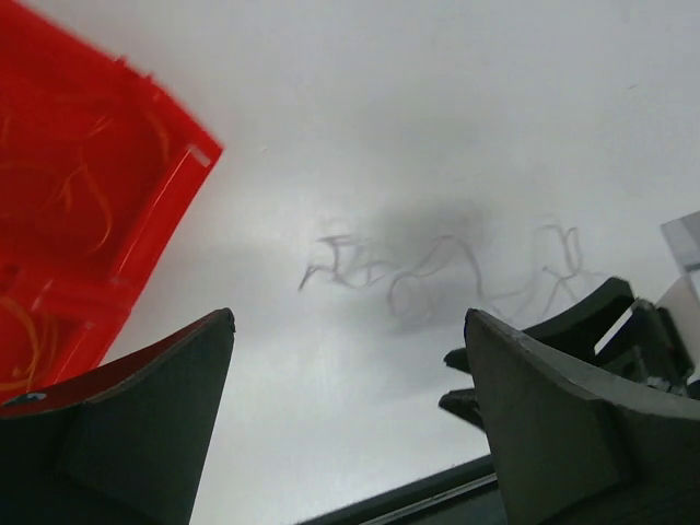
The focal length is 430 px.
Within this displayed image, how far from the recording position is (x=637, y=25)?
43.6 centimetres

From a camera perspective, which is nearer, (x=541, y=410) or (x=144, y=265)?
(x=541, y=410)

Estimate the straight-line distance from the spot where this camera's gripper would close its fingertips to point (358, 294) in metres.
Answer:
0.205

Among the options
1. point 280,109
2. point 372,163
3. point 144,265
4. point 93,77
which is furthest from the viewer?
point 372,163

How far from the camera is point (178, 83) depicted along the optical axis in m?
0.292

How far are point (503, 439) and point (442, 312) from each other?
27.5 centimetres

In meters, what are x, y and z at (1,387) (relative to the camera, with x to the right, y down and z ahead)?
(-0.215, 0.073, 0.260)

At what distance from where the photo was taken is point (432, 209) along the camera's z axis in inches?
14.60

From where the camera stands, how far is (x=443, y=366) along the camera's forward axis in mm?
391

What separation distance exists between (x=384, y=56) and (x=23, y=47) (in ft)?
0.781

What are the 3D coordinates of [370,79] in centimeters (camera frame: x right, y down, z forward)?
(1.4, -15.1, 34.0)

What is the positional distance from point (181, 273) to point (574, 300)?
1.238 ft

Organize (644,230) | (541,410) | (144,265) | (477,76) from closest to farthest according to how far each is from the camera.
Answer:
(541,410) < (144,265) < (477,76) < (644,230)

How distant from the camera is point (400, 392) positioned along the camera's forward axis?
37.8 cm

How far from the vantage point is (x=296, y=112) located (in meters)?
0.322

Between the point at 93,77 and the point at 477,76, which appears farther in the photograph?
the point at 477,76

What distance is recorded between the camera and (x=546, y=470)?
0.088 metres

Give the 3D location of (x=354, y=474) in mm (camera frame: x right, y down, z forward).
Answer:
(2, 177, 370)

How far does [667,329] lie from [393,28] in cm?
28.9

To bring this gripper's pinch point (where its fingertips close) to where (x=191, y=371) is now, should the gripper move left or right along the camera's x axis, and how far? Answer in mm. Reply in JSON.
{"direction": "left", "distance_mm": 40}

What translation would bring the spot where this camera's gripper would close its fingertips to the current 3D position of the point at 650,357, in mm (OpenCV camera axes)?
(151, 27, 64)

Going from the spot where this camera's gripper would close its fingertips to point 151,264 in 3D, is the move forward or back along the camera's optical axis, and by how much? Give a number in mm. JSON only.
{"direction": "forward", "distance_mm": 118}

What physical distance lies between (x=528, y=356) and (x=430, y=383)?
0.303m

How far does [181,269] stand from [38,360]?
0.329ft

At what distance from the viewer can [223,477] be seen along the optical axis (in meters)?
0.329

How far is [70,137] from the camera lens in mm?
264

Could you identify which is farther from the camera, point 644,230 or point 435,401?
point 644,230
